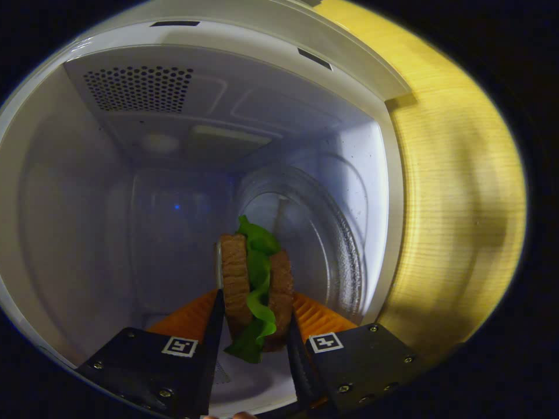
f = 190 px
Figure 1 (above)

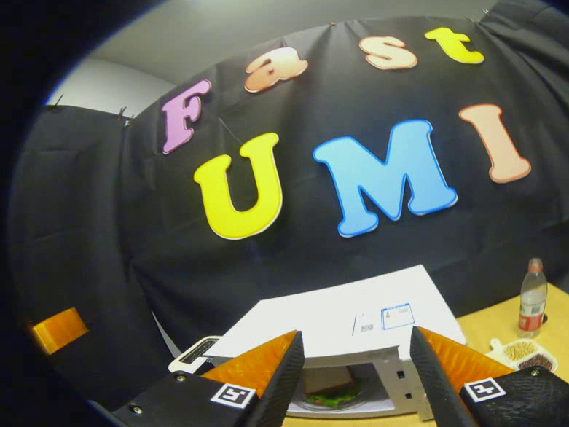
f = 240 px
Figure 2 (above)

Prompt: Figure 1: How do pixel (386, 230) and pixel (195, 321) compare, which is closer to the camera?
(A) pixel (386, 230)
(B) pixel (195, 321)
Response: (B)

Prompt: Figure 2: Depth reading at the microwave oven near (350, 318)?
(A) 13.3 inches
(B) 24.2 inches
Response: (A)

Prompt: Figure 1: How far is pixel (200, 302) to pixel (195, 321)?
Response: 1.0 inches

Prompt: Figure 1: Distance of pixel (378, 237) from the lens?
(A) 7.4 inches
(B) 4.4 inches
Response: (B)

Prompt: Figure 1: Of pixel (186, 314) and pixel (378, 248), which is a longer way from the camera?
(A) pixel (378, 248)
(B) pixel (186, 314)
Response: (A)

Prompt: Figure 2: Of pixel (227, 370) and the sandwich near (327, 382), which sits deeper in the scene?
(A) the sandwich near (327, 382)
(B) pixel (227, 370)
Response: (A)

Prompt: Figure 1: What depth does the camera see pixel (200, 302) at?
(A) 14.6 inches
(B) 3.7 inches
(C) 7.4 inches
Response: (B)

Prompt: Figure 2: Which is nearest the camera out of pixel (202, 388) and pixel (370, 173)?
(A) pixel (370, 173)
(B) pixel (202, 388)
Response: (B)

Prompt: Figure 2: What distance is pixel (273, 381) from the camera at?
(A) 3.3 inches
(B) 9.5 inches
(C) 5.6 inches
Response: (A)

